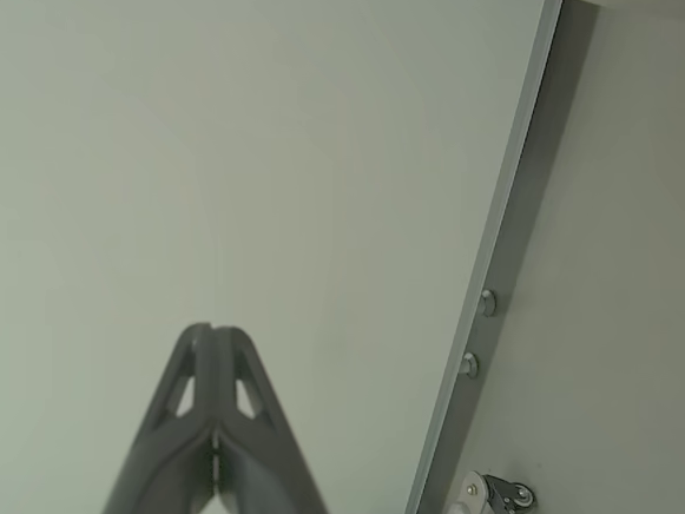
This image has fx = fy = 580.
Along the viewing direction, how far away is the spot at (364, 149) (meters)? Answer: 0.670
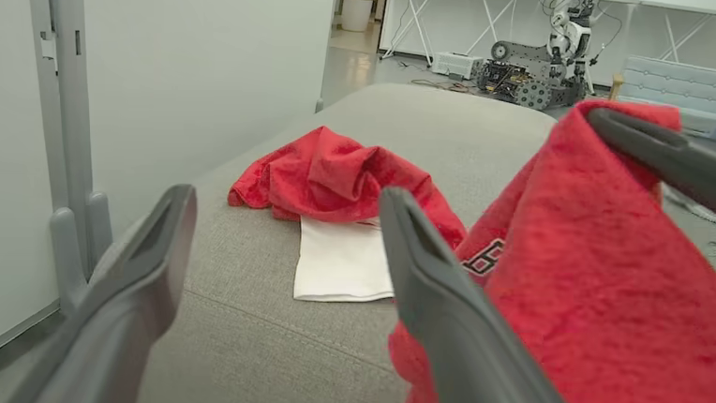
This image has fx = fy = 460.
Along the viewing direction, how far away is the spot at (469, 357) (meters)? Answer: 0.072
